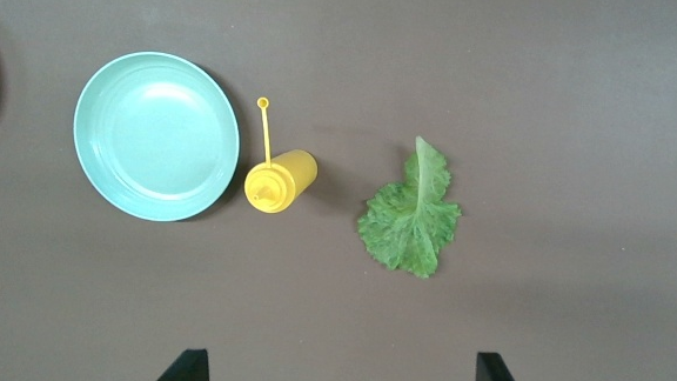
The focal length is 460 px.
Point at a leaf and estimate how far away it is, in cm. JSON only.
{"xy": [406, 225], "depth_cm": 54.9}
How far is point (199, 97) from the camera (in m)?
0.539
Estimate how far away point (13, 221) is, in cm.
58.7
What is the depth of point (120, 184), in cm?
55.7
